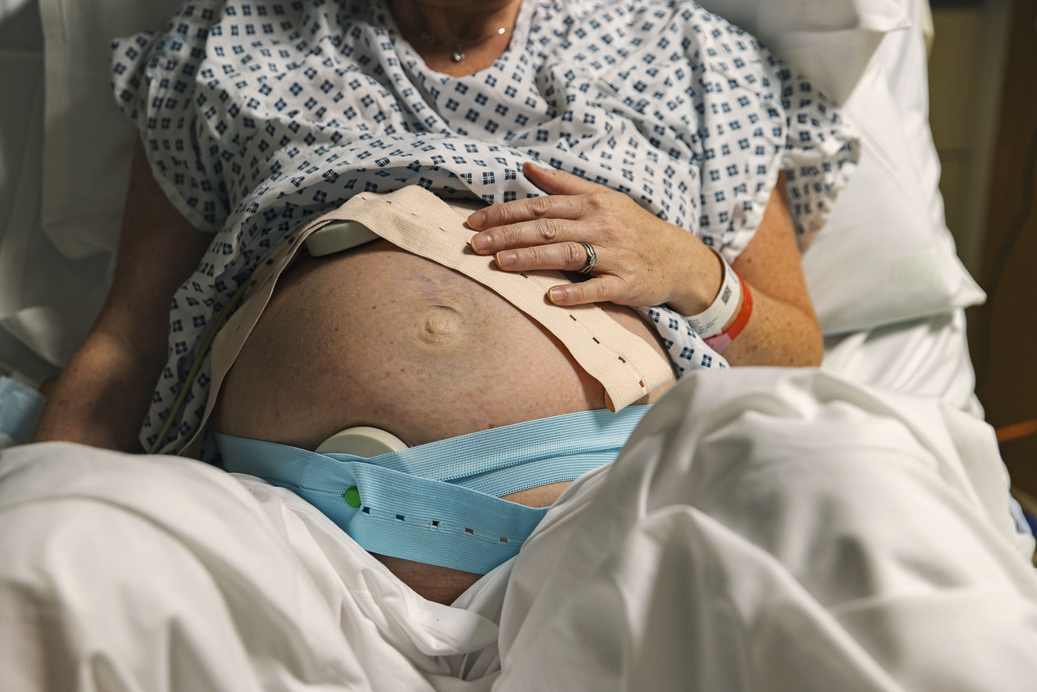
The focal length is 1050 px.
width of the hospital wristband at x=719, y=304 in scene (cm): 2.1
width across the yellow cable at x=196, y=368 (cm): 0.6
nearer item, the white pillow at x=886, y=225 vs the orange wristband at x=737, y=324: orange wristband
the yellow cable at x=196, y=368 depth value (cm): 89.8
